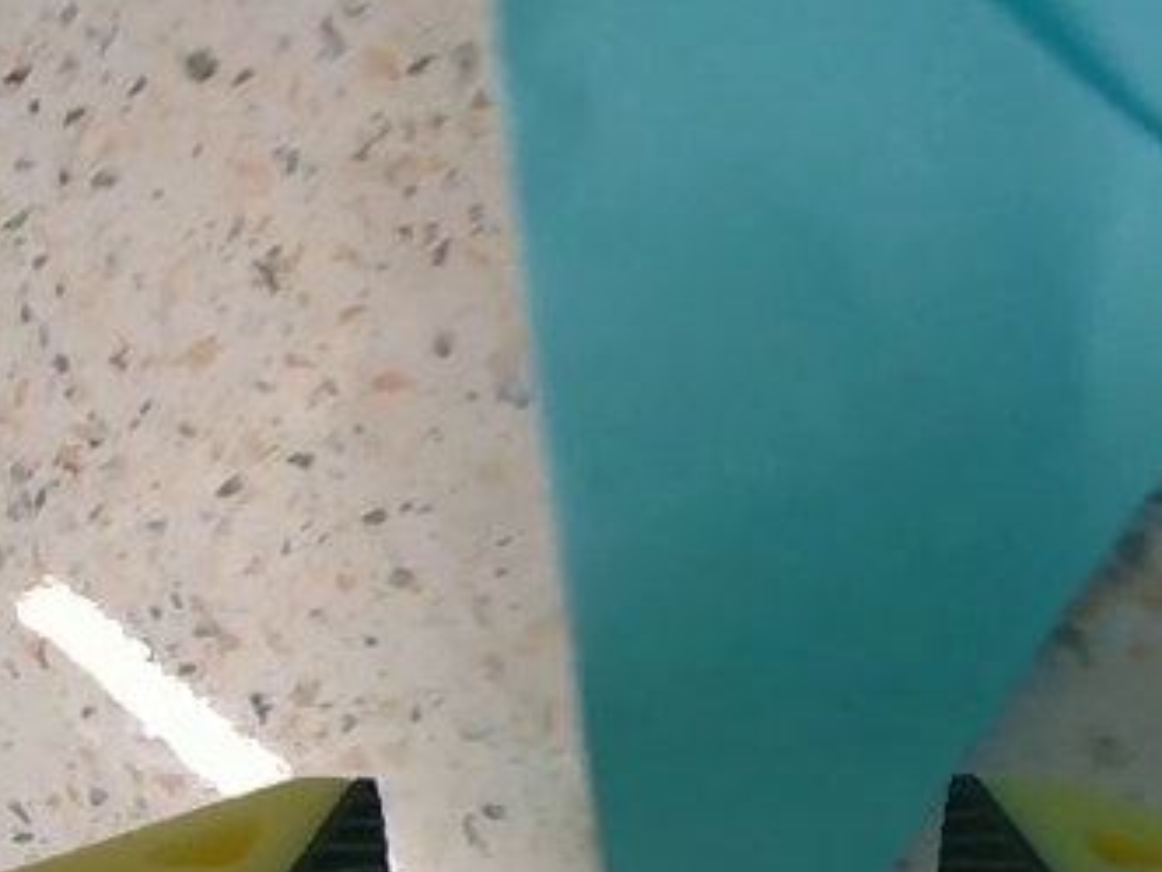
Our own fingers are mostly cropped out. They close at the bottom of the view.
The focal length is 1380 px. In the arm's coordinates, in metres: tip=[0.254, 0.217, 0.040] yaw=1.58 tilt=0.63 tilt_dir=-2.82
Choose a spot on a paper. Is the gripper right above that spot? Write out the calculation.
Paper: at (887, 316)
Where the gripper would land: (743, 766)
Offset right in the image ~ 0.014 m
Offset up in the image ~ 0.041 m
Image right, in the arm's axes = (cos(yaw), sin(yaw)) = (cos(1.58), sin(1.58)) = (-0.009, 1.000)
Image up, in the arm's axes = (-sin(yaw), cos(yaw)) = (-1.000, -0.009)
Move = offset right * image right + offset up * image up = 0.014 * (-0.009, 1.000) + 0.041 * (-1.000, -0.009) = (-0.041, 0.014) m
Goal = tip + move = (0.254, 0.217) + (-0.041, 0.014) = (0.213, 0.231) m
Length of the move = sqrt((-0.041)**2 + 0.014**2) = 0.043 m
Lined up (within 0.02 m)? 0.043 >= 0.02, so no
